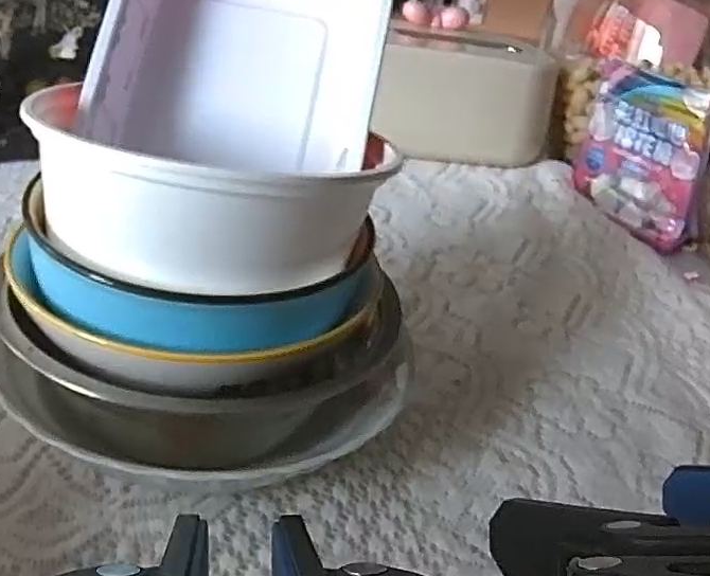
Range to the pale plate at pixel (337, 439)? 30.5 cm
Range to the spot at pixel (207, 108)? 34.8 cm
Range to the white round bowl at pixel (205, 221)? 25.2 cm
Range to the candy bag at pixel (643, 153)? 63.5 cm
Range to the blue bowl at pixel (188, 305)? 26.0 cm
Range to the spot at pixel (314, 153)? 34.8 cm
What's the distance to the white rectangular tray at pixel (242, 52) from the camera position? 35.1 cm
